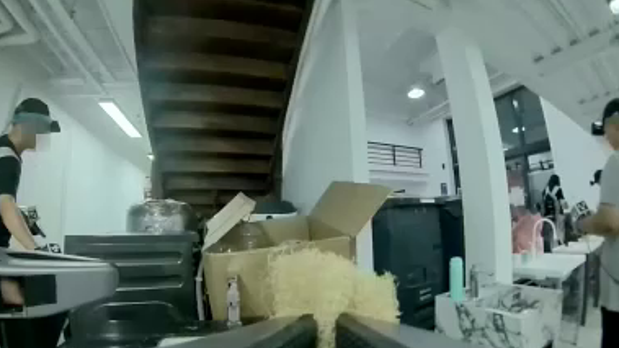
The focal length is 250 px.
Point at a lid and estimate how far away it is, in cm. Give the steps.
Pixel: (345, 206)
Edges: (333, 227), (364, 183)
Apparent size = √((364 - 333)² + (227 - 183)²) = 54 px
Physical size ≈ 26.0 cm
Distance from the camera = focal length · physical size / apparent size = 250 · 26.0 / 54 = 120.4 cm
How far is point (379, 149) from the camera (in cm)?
500.3
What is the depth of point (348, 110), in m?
1.336
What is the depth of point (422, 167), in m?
5.313
